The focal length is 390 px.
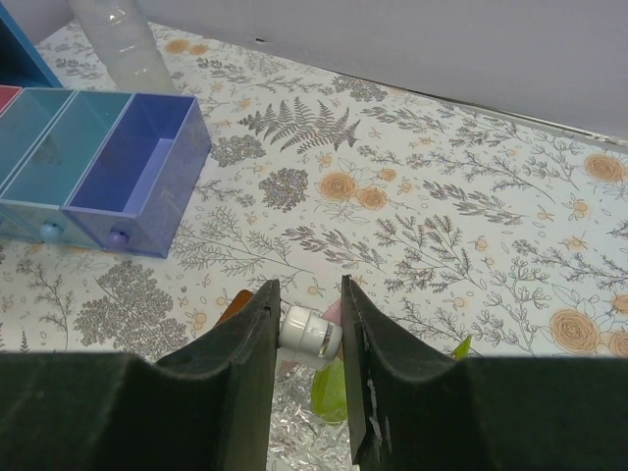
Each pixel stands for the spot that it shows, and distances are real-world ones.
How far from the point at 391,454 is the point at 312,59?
58.6 cm

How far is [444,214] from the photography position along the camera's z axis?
40.1 centimetres

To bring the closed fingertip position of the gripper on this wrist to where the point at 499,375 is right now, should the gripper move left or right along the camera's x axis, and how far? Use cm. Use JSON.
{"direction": "right", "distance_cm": 1.8}

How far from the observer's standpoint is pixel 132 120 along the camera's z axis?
42.9 centimetres

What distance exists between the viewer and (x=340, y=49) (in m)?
0.540

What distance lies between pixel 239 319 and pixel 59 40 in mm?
768

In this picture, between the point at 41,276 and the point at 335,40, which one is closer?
the point at 41,276

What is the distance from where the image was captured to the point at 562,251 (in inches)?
14.50

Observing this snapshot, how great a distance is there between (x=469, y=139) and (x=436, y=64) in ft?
0.385

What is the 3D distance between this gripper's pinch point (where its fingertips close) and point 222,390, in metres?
0.095

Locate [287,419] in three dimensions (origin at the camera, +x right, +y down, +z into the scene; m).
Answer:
(-0.021, 0.144, 0.309)

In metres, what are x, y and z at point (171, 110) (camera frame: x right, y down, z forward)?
(-0.165, -0.149, 0.443)

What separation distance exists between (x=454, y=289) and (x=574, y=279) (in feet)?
0.364

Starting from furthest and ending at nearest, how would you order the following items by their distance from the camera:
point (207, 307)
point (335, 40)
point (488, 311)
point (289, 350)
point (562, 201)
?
point (335, 40)
point (562, 201)
point (207, 307)
point (488, 311)
point (289, 350)

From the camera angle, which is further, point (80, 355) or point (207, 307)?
point (207, 307)

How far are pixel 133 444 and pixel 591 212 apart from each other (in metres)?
0.465

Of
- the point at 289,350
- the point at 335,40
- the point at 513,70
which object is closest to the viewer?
the point at 289,350

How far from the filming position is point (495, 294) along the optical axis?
1.153 feet

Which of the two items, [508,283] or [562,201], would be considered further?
[562,201]

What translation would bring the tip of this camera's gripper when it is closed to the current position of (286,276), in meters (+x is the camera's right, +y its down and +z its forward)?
(-0.026, 0.016, 0.228)

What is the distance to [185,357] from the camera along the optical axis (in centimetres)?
7.6

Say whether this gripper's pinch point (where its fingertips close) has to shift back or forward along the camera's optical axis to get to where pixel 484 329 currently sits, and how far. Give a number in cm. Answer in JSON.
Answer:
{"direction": "forward", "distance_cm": 18.6}

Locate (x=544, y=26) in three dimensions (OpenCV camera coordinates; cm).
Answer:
(24.4, -22.7, 40.4)

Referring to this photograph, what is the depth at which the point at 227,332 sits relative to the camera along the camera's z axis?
0.094 metres

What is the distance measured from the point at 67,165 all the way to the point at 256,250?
0.247 m

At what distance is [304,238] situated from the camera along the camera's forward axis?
1.308 feet

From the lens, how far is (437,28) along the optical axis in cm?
45.7
